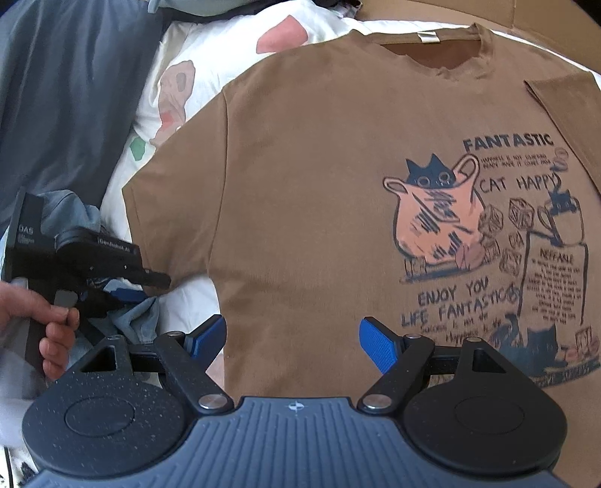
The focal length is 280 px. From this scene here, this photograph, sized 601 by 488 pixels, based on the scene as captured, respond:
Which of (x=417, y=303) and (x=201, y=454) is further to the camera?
(x=417, y=303)

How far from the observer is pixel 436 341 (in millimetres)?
197

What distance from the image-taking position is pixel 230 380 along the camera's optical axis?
23.7cm

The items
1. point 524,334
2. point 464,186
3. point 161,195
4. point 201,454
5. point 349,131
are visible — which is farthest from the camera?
point 161,195

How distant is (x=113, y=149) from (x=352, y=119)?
364 mm

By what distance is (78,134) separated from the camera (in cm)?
28.3

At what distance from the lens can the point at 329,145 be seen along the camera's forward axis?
257 millimetres

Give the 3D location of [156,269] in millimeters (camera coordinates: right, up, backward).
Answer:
(-168, -17, -290)

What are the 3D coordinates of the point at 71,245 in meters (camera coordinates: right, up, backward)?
(-0.187, 0.008, -0.167)

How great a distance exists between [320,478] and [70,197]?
436mm

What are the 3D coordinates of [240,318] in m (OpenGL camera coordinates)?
(-0.056, -0.059, -0.248)

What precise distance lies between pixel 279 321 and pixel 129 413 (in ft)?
0.646

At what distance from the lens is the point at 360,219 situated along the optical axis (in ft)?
0.774

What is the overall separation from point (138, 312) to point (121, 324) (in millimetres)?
25

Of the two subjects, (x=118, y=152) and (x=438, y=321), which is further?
(x=118, y=152)

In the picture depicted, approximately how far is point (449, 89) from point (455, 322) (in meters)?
0.244

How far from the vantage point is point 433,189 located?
221 mm

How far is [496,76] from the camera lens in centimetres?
22.1

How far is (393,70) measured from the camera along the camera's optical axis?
25.6 cm

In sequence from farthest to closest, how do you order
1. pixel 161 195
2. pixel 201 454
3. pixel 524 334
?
pixel 161 195 → pixel 524 334 → pixel 201 454

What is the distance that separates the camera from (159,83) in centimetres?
32.6

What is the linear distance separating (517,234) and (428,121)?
13.8 cm
